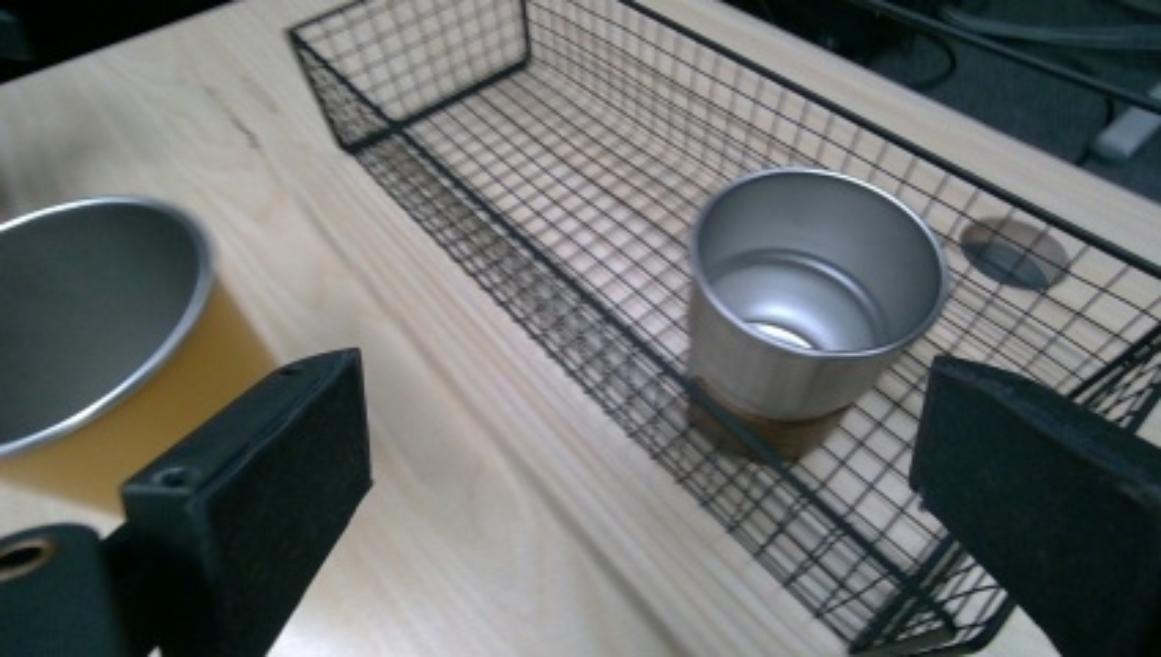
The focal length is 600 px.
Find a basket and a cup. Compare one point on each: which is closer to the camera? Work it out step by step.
Basket: pixel (549, 121), depth: about 37.0 cm
Cup: pixel (817, 255), depth: about 22.8 cm
Comparison: 22.8 < 37.0
Closer: cup
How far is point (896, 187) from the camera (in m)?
0.32
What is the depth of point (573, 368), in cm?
26.5
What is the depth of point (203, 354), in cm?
15.5
